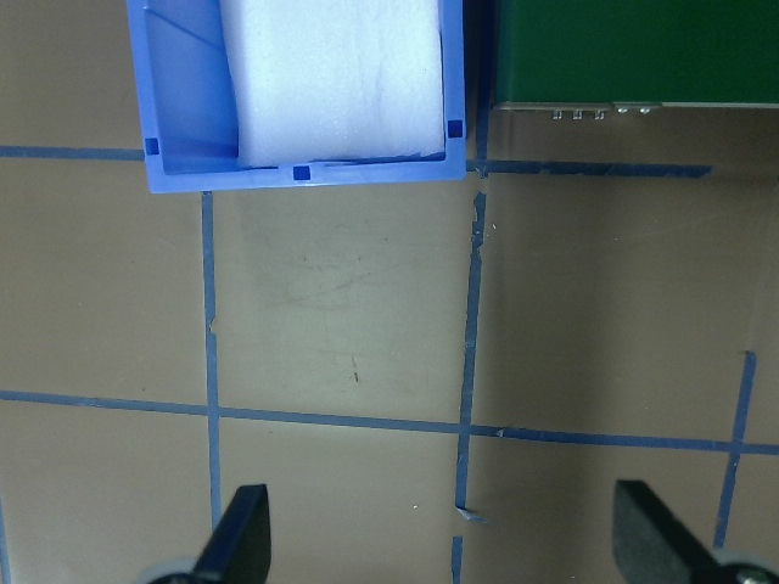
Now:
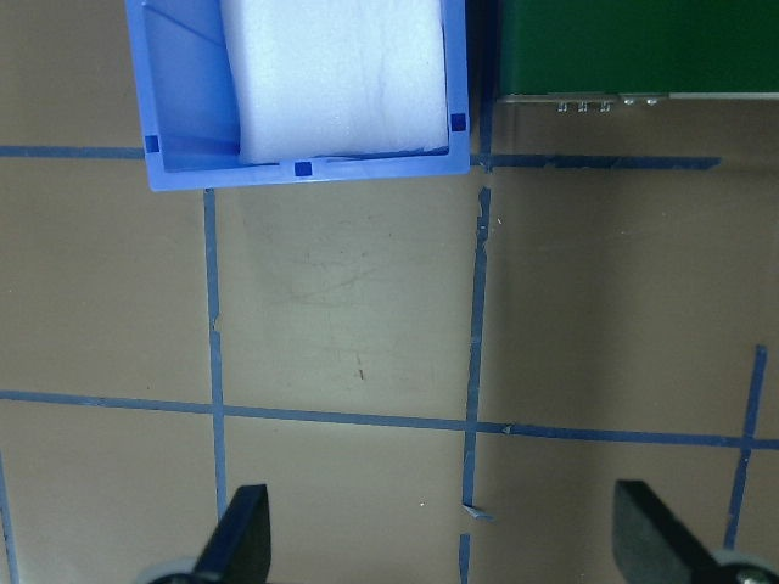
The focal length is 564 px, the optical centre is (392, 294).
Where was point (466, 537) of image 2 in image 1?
[459, 539]
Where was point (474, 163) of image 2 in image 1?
[470, 169]
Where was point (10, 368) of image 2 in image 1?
[5, 367]
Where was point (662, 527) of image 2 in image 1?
on the gripper
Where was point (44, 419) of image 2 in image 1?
[38, 419]
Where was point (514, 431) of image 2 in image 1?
[507, 434]
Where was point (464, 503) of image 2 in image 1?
[457, 505]
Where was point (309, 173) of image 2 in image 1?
[308, 177]
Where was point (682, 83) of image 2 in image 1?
[674, 93]
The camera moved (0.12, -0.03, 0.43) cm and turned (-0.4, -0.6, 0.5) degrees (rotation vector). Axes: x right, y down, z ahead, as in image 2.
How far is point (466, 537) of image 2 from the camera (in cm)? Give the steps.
In image 1: (459, 539)
Lens distortion: small
Corrected for the turn = (459, 539) rotated by (0.4, 0.6, -0.5) degrees = (467, 534)
Shift in y = 534 − 537 = -3 px, too small to triangulate
Depth ≈ 54.1 cm
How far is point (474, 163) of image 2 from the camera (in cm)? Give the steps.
In image 1: (470, 169)
Lens distortion: small
Corrected for the turn = (470, 169) rotated by (0.4, 0.6, -0.5) degrees = (475, 164)
Shift in x = 475 − 474 = 1 px, too small to triangulate
Depth ≈ 46.7 cm
